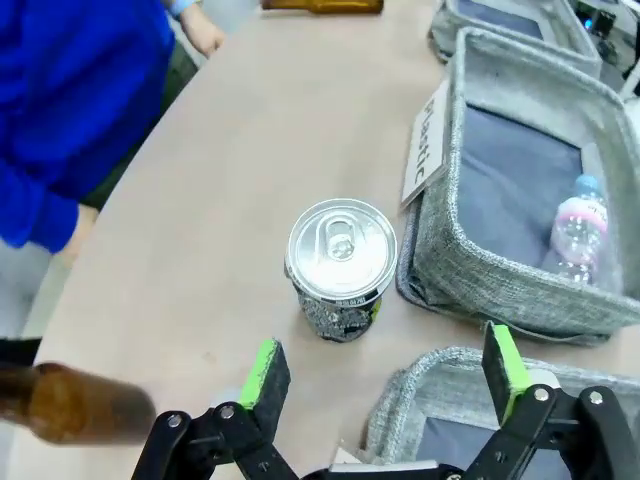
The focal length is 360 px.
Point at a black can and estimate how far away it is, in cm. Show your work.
Location: (340, 265)
Opposite edges: (287, 246), (386, 288)
Apparent span = sqrt((386 - 287)**2 + (288 - 246)**2) = 108 px
Real span ~ 5.3 cm
Depth = focal length * real span / apparent span = 360 * 5.3 / 108 = 17.7 cm
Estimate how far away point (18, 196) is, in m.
0.32
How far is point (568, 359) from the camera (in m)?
0.26
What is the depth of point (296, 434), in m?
0.25
